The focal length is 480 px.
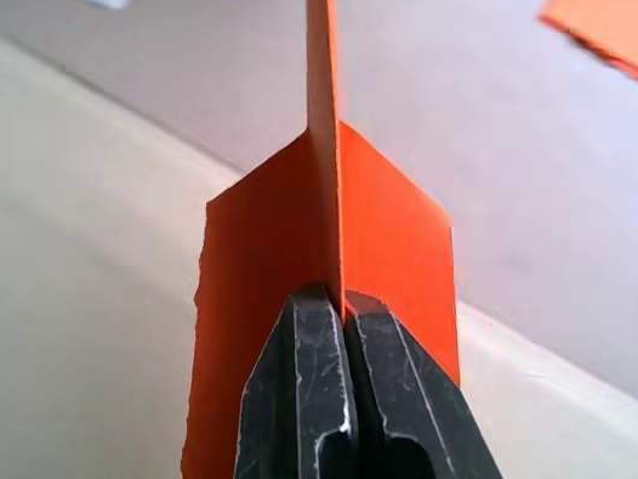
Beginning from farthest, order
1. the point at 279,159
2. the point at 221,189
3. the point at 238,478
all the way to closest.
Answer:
1. the point at 221,189
2. the point at 279,159
3. the point at 238,478

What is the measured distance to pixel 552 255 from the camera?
0.636 feet

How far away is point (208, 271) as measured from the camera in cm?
16.3

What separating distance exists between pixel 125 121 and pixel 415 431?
172 mm

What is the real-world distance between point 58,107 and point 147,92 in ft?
0.115

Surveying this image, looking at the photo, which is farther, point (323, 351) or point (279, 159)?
point (279, 159)

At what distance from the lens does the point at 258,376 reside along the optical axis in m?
0.068

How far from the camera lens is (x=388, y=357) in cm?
6.9

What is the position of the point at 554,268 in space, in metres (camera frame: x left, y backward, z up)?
(-0.094, -0.192, -0.012)

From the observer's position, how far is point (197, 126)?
19.1 cm

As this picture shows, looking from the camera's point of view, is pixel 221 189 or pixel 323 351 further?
pixel 221 189

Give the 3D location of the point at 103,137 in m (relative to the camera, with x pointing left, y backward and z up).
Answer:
(0.085, -0.184, 0.040)

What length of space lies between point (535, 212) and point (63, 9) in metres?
0.219

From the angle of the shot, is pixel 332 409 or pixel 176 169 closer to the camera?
pixel 332 409

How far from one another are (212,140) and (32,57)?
0.083 m

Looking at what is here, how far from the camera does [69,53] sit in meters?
0.193

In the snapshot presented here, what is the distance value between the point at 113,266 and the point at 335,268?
0.359 ft

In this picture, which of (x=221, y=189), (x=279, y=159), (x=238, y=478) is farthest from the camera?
(x=221, y=189)

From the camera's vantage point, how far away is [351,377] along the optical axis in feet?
0.218

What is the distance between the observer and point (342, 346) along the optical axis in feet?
0.232

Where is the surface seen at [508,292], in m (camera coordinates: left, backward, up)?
(-0.072, -0.183, -0.020)

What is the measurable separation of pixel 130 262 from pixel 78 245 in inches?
0.80

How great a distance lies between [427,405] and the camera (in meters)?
0.063
